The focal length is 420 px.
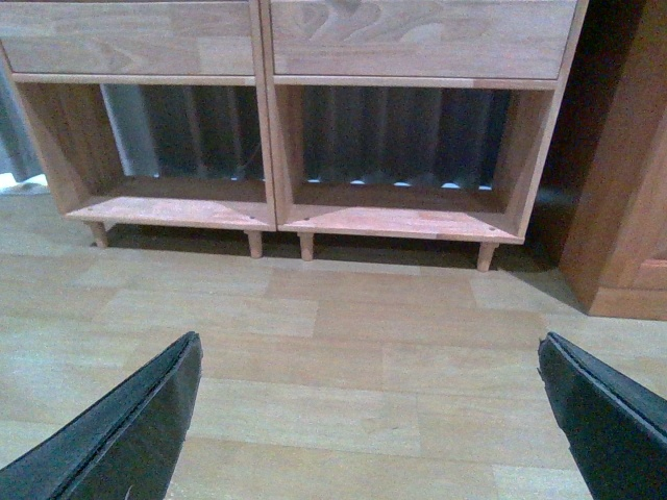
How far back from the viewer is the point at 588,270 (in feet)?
3.077

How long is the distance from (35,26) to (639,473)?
1139 millimetres

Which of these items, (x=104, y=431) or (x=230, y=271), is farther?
(x=230, y=271)

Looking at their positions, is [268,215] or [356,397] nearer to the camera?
[356,397]

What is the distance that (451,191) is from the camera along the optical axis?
1231 mm

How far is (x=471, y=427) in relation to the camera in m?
0.709

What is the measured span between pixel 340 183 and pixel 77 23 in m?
0.740

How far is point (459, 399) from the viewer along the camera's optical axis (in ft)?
2.482

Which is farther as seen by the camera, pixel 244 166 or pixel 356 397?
pixel 244 166

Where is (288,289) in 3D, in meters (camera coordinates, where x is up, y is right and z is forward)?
(-0.085, -0.113, 1.035)

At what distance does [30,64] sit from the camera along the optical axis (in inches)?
34.85

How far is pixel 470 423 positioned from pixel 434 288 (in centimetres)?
38.1

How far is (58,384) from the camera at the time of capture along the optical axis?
2.565 feet

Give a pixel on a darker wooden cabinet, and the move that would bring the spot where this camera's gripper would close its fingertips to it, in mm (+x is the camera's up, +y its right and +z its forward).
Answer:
[625,188], offset (154, 566, 706)

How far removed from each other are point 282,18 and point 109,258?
0.781 meters

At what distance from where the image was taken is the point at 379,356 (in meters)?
0.844

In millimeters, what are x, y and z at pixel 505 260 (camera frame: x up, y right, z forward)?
(-16, 469, 1125)

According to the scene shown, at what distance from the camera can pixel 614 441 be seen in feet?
0.252
